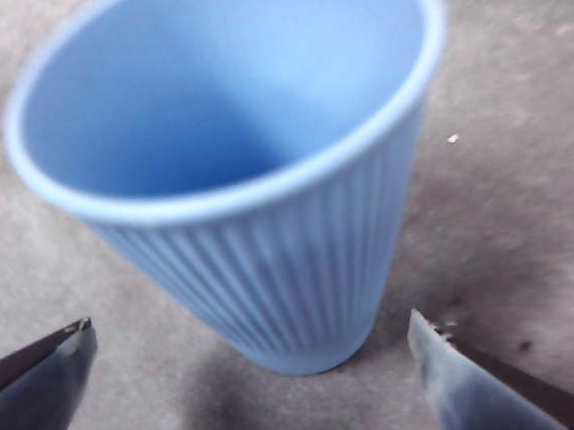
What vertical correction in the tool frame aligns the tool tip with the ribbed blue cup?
Up 5.1 cm.
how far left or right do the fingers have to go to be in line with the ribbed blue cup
Left 0.8 cm.
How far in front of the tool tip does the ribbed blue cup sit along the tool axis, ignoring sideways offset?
Roughly 2.8 cm.
